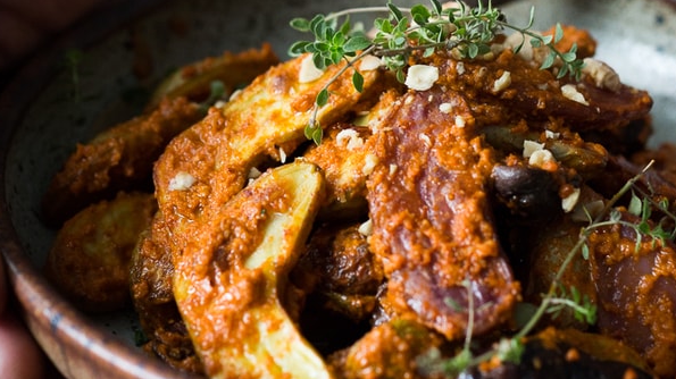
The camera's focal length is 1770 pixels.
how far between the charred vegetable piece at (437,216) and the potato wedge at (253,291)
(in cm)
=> Around 5.0 cm.
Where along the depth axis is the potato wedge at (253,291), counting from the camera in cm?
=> Around 43.6 cm.
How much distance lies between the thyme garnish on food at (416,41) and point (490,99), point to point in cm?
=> Around 2.5 cm.
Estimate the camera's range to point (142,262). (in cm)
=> Around 47.7 cm.
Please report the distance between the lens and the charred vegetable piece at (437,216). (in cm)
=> Around 44.3 cm.
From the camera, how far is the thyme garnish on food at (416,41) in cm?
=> Around 47.4 cm.
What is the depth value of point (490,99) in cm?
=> Around 46.9 cm.
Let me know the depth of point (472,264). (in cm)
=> Around 43.2 cm.
